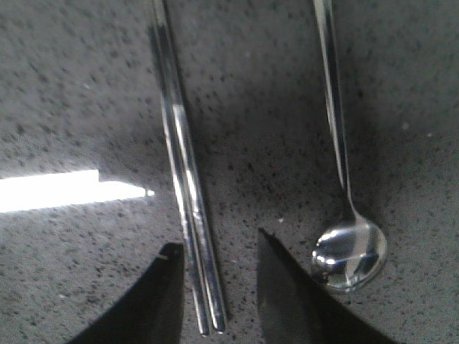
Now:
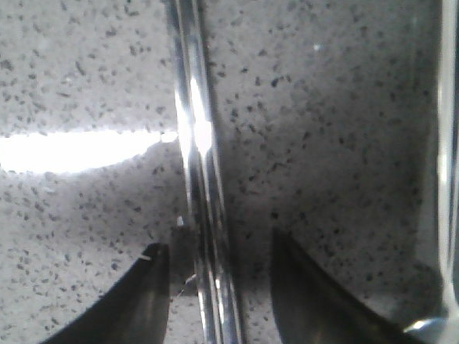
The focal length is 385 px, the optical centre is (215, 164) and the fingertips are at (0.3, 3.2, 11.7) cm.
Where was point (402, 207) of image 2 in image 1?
[314, 154]
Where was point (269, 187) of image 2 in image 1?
[225, 148]
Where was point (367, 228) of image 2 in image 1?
[294, 170]
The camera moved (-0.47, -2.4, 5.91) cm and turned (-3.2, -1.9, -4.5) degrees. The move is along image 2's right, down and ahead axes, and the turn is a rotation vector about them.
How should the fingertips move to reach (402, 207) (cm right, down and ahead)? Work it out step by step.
Same point in image 1: (314, 154)
Lens distortion: small
Without the rotation = (314, 154) rotated by (3.2, 1.9, 4.5) degrees = (329, 141)
Disparity in x = 329 - 402 = -73 px
Pixels from centre = 329 - 215 = 114 px
Depth = (focal length * move right - pixels from centre * move ahead) / disparity = (385 * (-0.47) - 114 * 5.91) / (-73) = (-180.95 - 673.74) / (-73) = -854.69 / (-73) = 11.7 cm
Right of the camera = (x - centre x) * depth / focal length = (402 - 215) * 11.7 / 385 = 5.7 cm
Down from the camera = (y - centre y) * depth / focal length = (207 - 164) * 11.7 / 385 = 1.3 cm
Offset = (right, down, depth) - fingertips = (5.7, 1.3, 11.7) - (0.3, 3.2, 11.7) = (5.4, -1.9, 0.0) cm
Would closing now pinch that exact spot? no
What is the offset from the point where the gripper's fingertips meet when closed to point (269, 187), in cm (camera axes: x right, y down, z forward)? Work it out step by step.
Same point in image 1: (225, 148)
Lens distortion: small
Without the rotation = (225, 148) rotated by (3.2, 1.9, 4.5) degrees = (240, 128)
Disparity in y = 128 - 187 = -59 px
Pixels from centre = 128 - 164 = -36 px
Depth = (focal length * move down - pixels from centre * move ahead) / disparity = (385 * (-2.4) - (-36) * 5.91) / (-59) = (-924 - (-212.76)) / (-59) = -711.24 / (-59) = 12.1 cm
Right of the camera = (x - centre x) * depth / focal length = (269 - 215) * 12.1 / 385 = 1.7 cm
Down from the camera = (y - centre y) * depth / focal length = (187 - 164) * 12.1 / 385 = 0.7 cm
Offset = (right, down, depth) - fingertips = (1.7, 0.7, 12.1) - (0.3, 3.2, 11.7) = (1.4, -2.5, 0.4) cm
Would closing now pinch that exact spot? no
